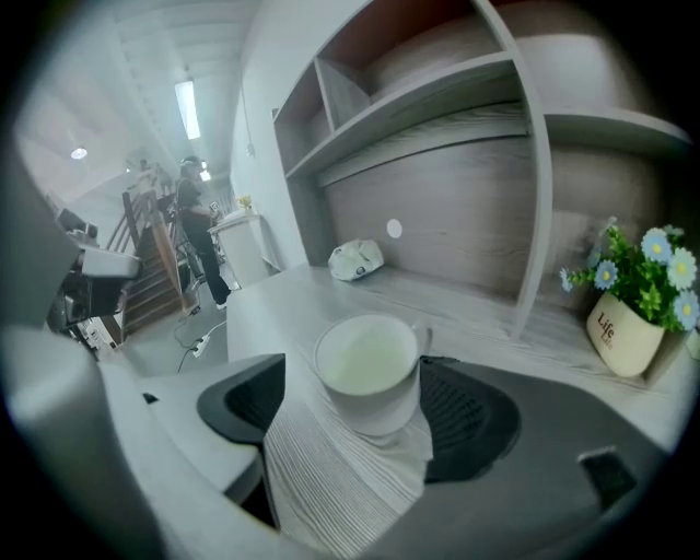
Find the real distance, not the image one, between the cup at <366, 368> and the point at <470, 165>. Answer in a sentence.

The segment joining the cup at <366, 368> and the point at <470, 165> has a length of 13.8 inches.

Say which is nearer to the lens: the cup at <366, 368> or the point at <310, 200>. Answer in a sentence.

Of the cup at <366, 368> and the point at <310, 200>, the lower depth value goes to the cup at <366, 368>.

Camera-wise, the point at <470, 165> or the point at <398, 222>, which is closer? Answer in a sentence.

When the point at <470, 165> and the point at <398, 222> are compared by distance to the camera, the closer is the point at <470, 165>.

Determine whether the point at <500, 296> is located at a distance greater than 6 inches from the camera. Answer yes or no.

yes

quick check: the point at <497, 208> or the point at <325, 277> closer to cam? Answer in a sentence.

Of the point at <325, 277> and the point at <497, 208>, the one nearer the lens is the point at <497, 208>.

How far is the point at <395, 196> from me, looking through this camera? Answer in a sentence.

The point at <395, 196> appears at a camera distance of 14.8 inches.

